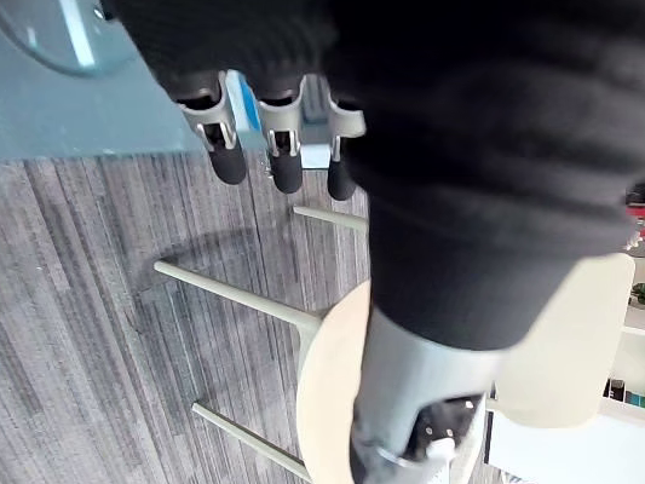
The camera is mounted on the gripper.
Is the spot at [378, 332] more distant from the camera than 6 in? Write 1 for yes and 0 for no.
0
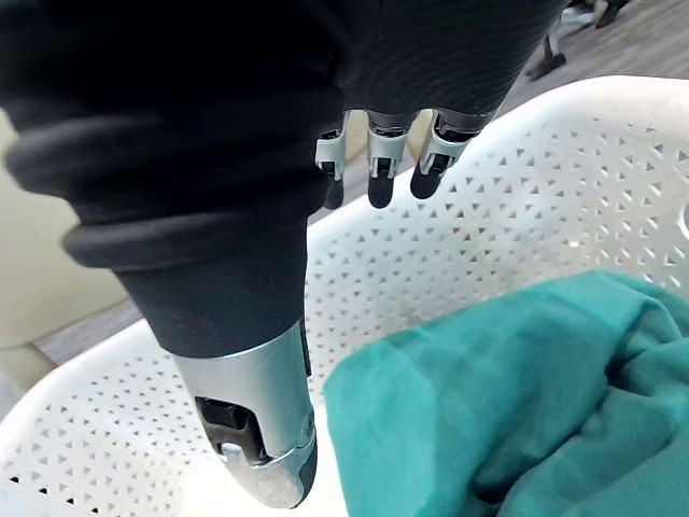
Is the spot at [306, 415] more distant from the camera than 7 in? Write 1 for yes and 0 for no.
0
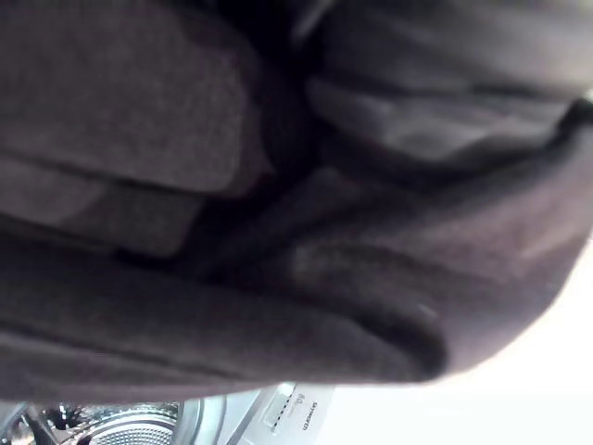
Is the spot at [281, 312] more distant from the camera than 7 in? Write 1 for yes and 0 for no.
0
